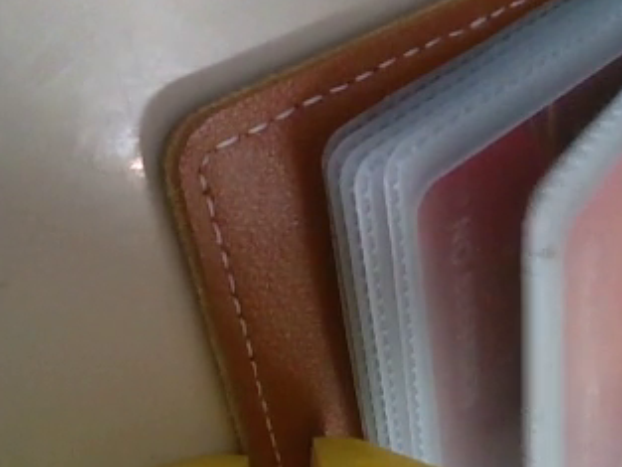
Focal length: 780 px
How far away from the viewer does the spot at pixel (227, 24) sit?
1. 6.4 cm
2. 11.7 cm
1
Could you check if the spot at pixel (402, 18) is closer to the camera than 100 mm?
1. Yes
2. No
1
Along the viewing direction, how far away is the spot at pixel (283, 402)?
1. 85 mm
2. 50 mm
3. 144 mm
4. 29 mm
1
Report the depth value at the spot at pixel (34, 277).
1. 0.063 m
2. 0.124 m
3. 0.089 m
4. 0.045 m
1
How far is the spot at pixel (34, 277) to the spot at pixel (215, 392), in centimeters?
2.7 cm
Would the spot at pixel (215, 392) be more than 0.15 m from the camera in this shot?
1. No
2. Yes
1
